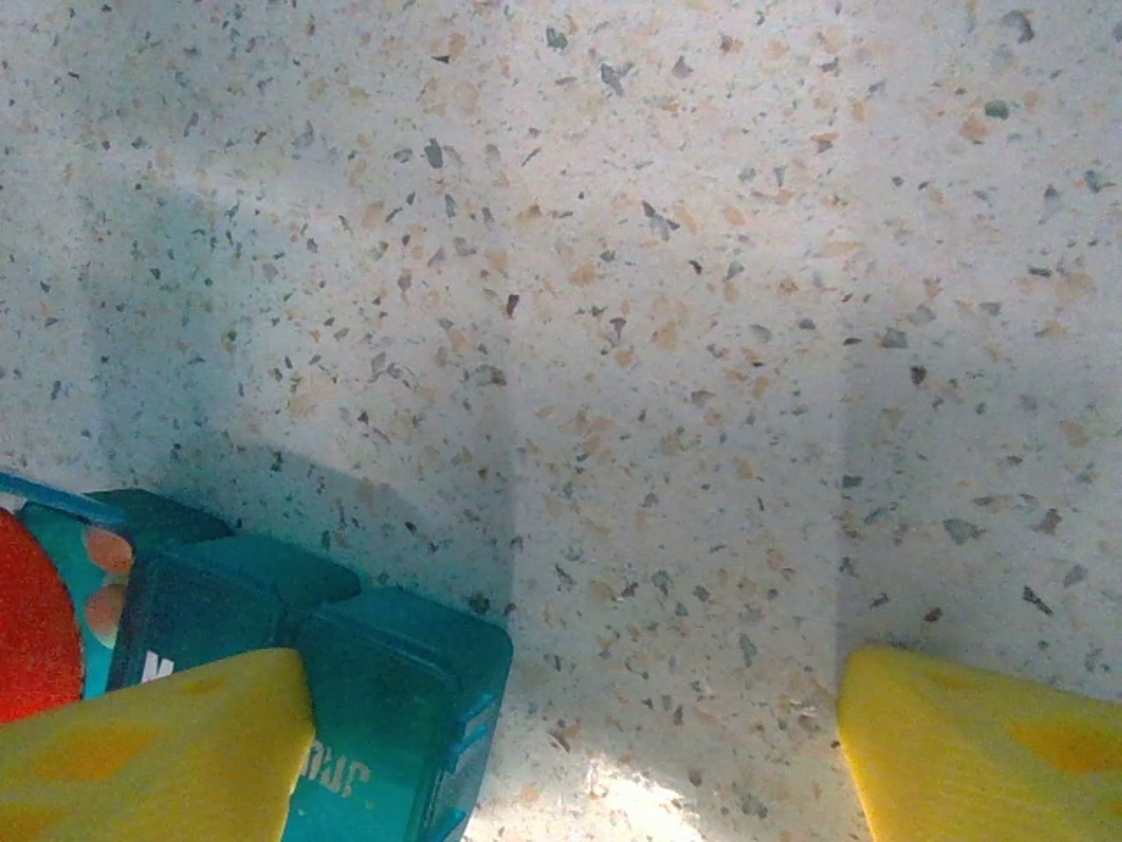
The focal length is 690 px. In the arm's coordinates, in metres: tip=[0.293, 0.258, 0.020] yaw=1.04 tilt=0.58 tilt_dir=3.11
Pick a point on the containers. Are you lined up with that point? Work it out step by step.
Containers: at (377, 702)
Where the gripper would land: (597, 657)
Error right in the picture: about -0.025 m
Error up in the picture: about -0.002 m
Picture right, in the arm's axes = (cos(yaw), sin(yaw)) = (cos(1.04), sin(1.04)) = (0.506, 0.862)
Picture up, in the arm's axes = (-sin(yaw), cos(yaw)) = (-0.862, 0.506)
Move = error right * picture right + error up * picture up = -0.025 * (0.506, 0.862) + (-0.002) * (-0.862, 0.506) = (-0.011, -0.023) m
Target = tip + move = (0.293, 0.258) + (-0.011, -0.023) = (0.282, 0.235) m
Length of the move = sqrt((-0.011)^2 + (-0.023)^2) = 0.025 m
Lined up (within 0.02 m)? 0.025 >= 0.02, so no
